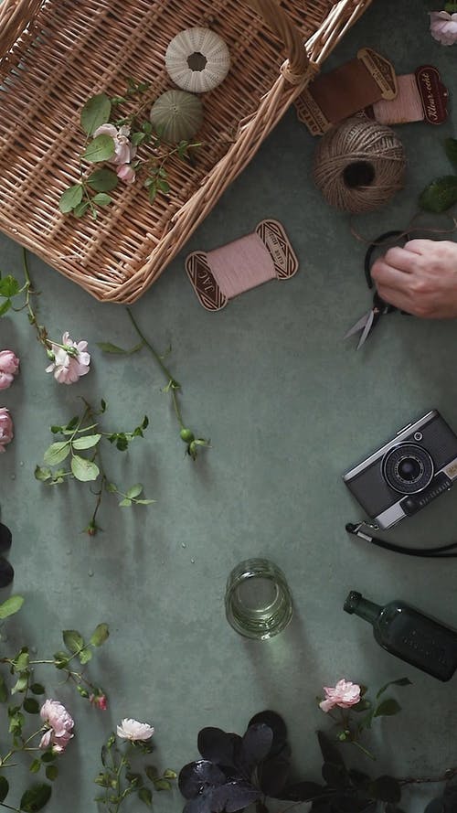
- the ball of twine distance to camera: 1.2 meters
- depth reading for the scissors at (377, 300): 1.2 meters
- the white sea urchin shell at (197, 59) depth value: 1.2 meters
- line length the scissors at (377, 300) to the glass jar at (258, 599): 0.3 meters
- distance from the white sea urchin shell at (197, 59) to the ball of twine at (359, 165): 0.2 meters
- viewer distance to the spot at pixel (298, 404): 1.2 meters
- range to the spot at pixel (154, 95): 1.2 meters
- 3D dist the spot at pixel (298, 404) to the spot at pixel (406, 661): 0.3 meters
